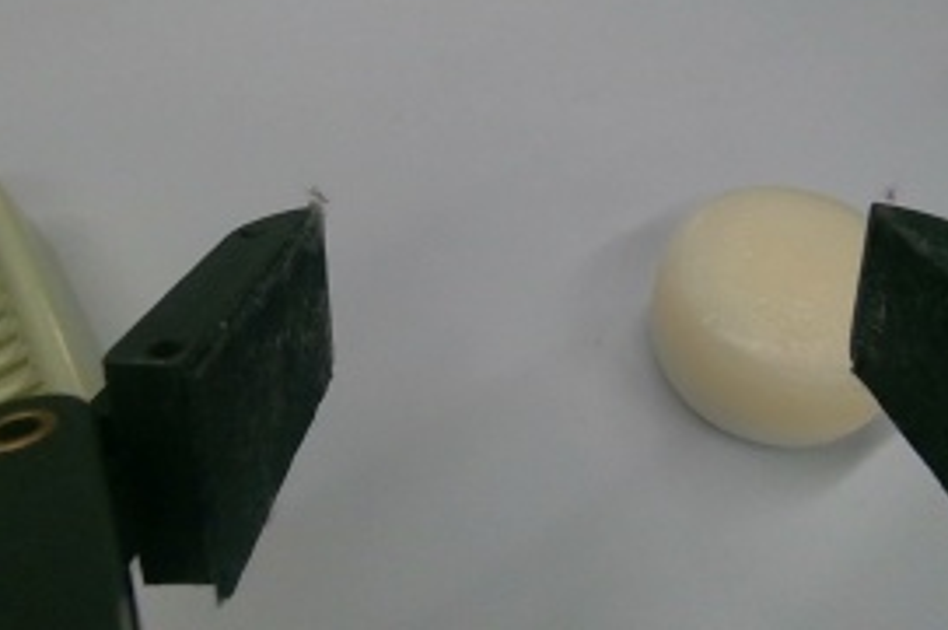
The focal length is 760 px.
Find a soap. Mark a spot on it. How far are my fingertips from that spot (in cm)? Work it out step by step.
Where the fingertips would meet: pixel (579, 260), depth ≈ 11.4 cm
Soap: pixel (757, 271), depth ≈ 18.6 cm
Forward = object depth − fingertip depth = 18.6 − 11.4 = 7.2 cm
Right of the fingertips ≈ 5.0 cm
Down from the fingertips ≈ 0.7 cm
Distance = √(forward² + right² + down²) = √(7.2² + 5.0² + 0.7²) = 8.8 cm
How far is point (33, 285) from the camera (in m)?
0.18
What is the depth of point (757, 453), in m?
0.19
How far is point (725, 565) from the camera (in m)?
0.17
